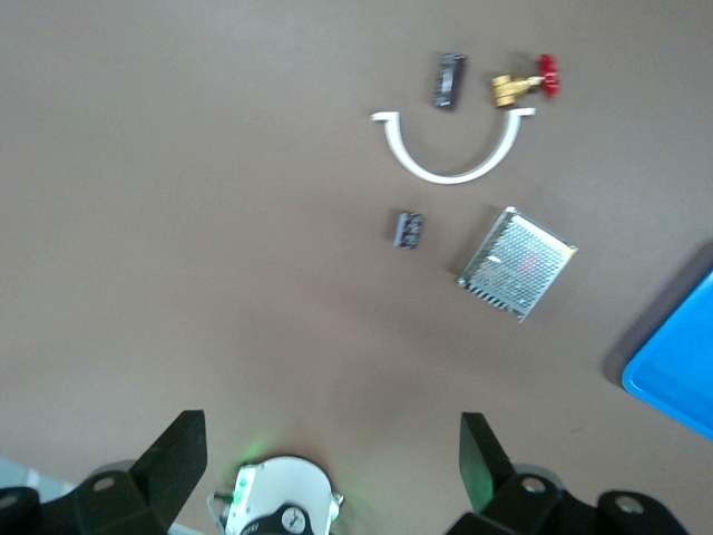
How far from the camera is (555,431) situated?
28.26 inches

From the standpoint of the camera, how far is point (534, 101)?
21.99 inches

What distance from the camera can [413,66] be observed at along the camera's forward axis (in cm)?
54.8

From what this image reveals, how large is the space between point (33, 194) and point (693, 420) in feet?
3.413

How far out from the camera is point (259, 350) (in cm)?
67.7

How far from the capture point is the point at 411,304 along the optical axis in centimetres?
64.9

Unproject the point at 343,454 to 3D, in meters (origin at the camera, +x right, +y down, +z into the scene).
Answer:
(-0.028, 0.311, 0.736)

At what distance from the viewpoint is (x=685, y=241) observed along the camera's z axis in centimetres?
61.3

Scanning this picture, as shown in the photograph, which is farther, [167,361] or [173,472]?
[167,361]

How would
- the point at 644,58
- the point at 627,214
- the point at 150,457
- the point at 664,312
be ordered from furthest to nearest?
the point at 664,312 > the point at 627,214 > the point at 644,58 > the point at 150,457

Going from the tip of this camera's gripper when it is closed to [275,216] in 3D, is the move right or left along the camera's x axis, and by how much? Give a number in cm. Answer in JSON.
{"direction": "left", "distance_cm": 10.9}

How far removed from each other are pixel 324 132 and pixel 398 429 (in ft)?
1.591

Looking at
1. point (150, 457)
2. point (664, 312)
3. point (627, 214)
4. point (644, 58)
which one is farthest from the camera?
point (664, 312)

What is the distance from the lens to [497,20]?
530 mm

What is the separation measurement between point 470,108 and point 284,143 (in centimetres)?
25.0

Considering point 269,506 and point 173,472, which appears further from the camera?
point 269,506

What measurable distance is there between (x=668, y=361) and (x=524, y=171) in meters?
0.390

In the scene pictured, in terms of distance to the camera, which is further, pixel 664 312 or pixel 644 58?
pixel 664 312

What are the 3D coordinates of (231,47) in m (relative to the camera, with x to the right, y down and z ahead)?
(-0.163, -0.285, 0.543)

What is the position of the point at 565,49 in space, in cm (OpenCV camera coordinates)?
(25.9, -28.1, 53.9)

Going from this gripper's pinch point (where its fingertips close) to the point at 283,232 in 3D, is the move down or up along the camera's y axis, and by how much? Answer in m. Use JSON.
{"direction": "up", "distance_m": 0.119}

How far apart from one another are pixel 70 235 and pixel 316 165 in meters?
0.375

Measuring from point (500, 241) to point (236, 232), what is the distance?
36.8 cm

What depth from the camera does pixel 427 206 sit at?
0.604 m

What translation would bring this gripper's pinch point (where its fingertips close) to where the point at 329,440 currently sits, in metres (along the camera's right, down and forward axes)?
(-0.042, 0.222, 0.564)

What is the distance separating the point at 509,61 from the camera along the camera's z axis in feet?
1.786

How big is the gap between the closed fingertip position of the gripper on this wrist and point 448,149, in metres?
0.490
